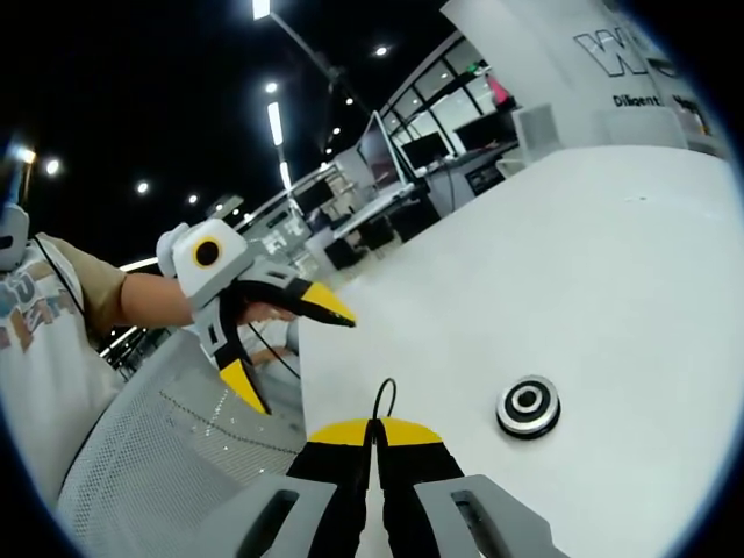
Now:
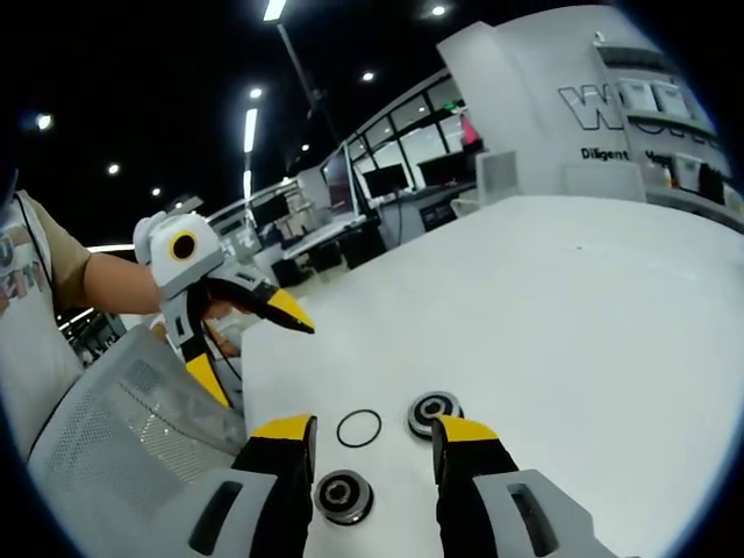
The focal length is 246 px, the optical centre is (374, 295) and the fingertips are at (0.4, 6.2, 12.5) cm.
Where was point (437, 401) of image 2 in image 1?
[532, 389]
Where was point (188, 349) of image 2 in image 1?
[222, 356]
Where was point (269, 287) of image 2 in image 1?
[302, 282]
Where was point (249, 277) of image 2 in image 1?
[281, 274]
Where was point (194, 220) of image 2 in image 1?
[216, 224]
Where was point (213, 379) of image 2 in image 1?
[248, 386]
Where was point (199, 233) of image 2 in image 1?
[222, 236]
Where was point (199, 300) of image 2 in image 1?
[233, 305]
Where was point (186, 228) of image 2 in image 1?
[208, 234]
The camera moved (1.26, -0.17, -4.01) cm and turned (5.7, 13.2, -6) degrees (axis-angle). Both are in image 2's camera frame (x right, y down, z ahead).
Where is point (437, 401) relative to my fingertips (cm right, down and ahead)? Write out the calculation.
Same point in image 1: (532, 389)
Lens distortion: too large to triangulate
Depth by eye: about 17.8 cm
Right of the camera: about 5.0 cm
Down from the camera: about 8.4 cm
Offset = (right, down, depth) - fingertips = (5.0, 8.4, 17.8) - (0.4, 6.2, 12.5) = (4.6, 2.2, 5.3) cm
If I closed now, would that point be between the fingertips? no
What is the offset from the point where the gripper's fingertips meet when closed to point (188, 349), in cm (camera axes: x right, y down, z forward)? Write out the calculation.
Same point in image 1: (222, 356)
Lens distortion: too large to triangulate
Depth by eye: about 15.2 cm
Right of the camera: about -14.9 cm
Down from the camera: about 4.3 cm
Offset = (right, down, depth) - fingertips = (-14.9, 4.3, 15.2) - (0.4, 6.2, 12.5) = (-15.3, -1.9, 2.7) cm
If I closed now, would that point be between the fingertips? no
